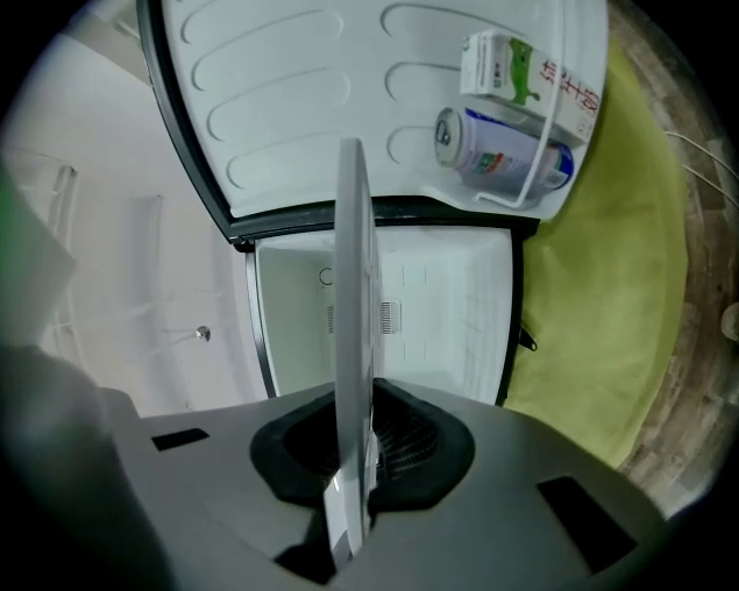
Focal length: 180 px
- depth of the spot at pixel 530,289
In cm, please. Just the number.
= 24
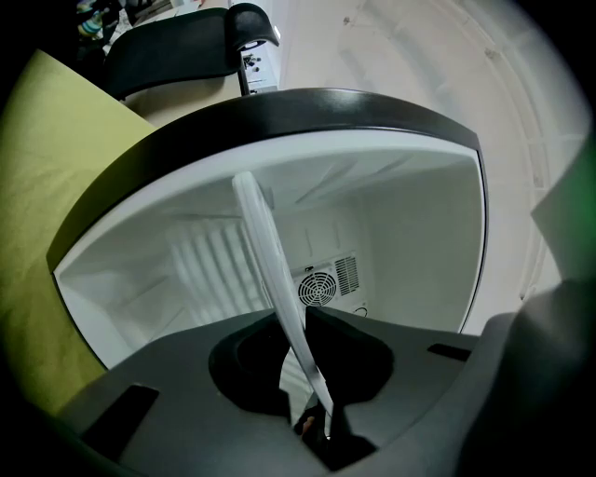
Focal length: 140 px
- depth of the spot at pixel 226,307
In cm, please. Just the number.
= 26
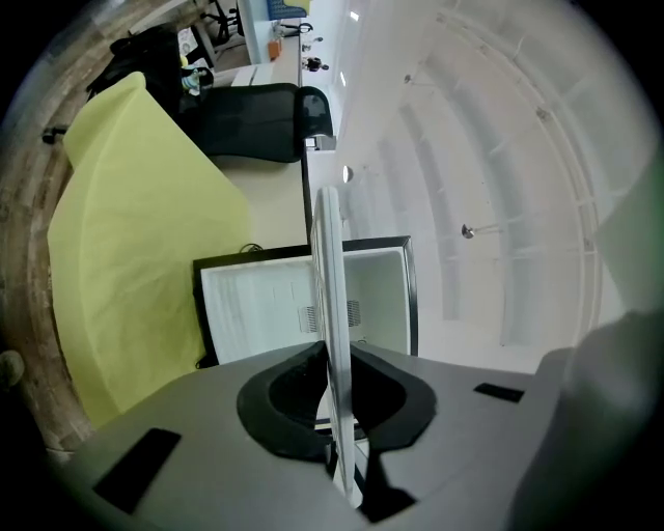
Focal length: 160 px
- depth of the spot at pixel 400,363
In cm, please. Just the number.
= 7
